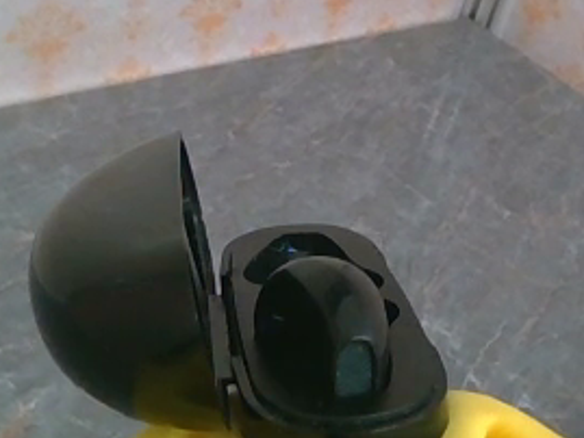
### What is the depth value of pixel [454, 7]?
0.904 m.

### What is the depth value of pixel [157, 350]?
0.071 m.

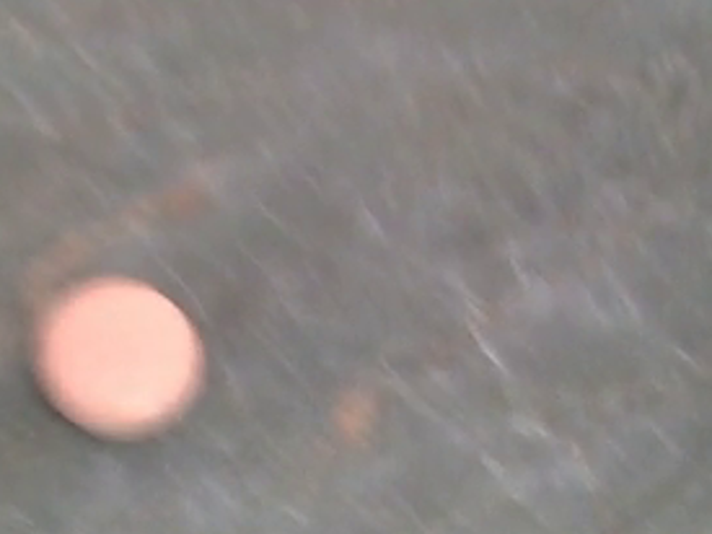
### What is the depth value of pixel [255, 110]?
0.396 m.

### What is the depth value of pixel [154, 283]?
0.347 m.

